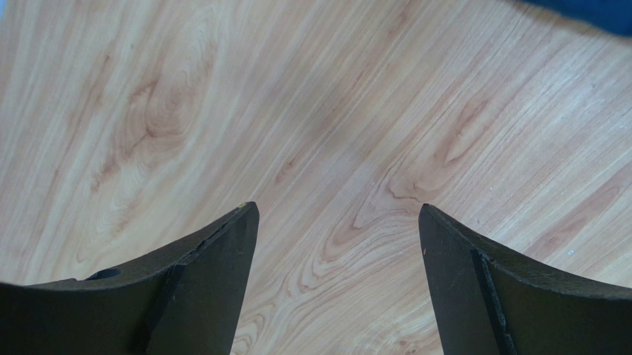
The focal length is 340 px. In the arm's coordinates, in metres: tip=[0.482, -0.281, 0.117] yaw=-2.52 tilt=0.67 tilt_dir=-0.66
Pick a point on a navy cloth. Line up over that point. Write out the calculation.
Navy cloth: pixel (622, 4)
Spot straight below the gripper: (370, 164)
Gap right in the image ≈ 0.138 m
Gap up in the image ≈ 0.100 m
Image right, in the arm's axes = (cos(yaw), sin(yaw)) = (cos(-2.52), sin(-2.52)) = (-0.813, -0.582)
Image up, in the arm's axes = (-sin(yaw), cos(yaw)) = (0.582, -0.813)
Move = gap right × image right + gap up × image up = 0.138 × (-0.813, -0.582) + 0.100 × (0.582, -0.813) = (-0.054, -0.162) m
Target = tip + move = (0.482, -0.281) + (-0.054, -0.162) = (0.428, -0.443) m
Distance to move = √((-0.054)² + (-0.162)²) = 0.171 m
Lined up before moving (within 0.02 m)? 0.171 ≥ 0.02, so no
